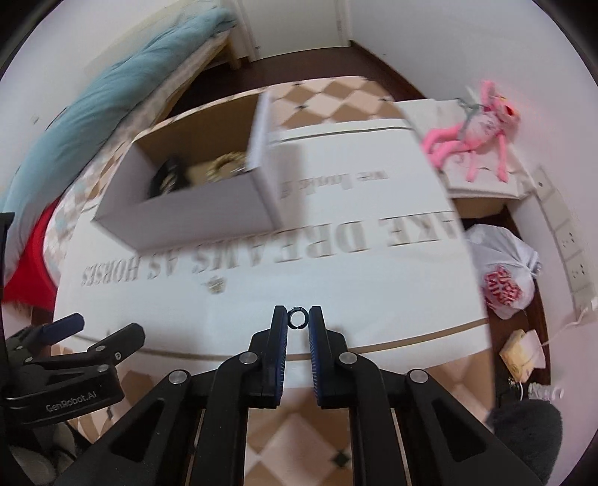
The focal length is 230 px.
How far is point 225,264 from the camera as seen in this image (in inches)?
7.49

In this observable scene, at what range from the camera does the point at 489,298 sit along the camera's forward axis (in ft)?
1.384

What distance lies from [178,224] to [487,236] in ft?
2.277

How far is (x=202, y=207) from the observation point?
0.159 meters

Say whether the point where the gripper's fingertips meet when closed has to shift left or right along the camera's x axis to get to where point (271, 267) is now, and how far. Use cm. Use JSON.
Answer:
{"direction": "left", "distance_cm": 2.2}

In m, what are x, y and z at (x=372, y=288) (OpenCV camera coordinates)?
(0.054, 0.025, 0.162)

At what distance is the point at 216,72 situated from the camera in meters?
1.599

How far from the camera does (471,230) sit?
1.728 ft

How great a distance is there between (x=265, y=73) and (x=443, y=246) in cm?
185.0

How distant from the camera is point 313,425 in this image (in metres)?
0.127

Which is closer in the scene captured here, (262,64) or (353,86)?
(353,86)

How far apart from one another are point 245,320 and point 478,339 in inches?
7.22

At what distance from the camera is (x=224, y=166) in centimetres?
24.0

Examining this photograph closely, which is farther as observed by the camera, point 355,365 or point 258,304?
point 258,304

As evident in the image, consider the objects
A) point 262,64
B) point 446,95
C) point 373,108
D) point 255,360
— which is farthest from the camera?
point 262,64

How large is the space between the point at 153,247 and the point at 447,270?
10.96 inches

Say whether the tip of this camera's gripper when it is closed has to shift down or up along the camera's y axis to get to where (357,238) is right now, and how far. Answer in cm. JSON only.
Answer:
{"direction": "up", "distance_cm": 4.9}

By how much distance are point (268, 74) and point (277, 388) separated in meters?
1.875

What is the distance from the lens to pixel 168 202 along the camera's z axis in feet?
0.486

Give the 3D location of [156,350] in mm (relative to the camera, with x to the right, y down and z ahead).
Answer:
(-127, 86, 167)

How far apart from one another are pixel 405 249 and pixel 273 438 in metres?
0.176

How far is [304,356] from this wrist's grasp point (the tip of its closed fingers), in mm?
40

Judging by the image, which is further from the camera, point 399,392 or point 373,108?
point 373,108

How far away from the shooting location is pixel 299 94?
0.293 m

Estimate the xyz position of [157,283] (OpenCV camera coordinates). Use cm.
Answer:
(-13.6, 2.9, 19.4)

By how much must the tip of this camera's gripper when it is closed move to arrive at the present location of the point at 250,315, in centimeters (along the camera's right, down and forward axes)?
(-3.7, 1.0, 3.9)

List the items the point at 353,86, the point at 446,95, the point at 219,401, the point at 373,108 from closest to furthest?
the point at 219,401 → the point at 373,108 → the point at 353,86 → the point at 446,95
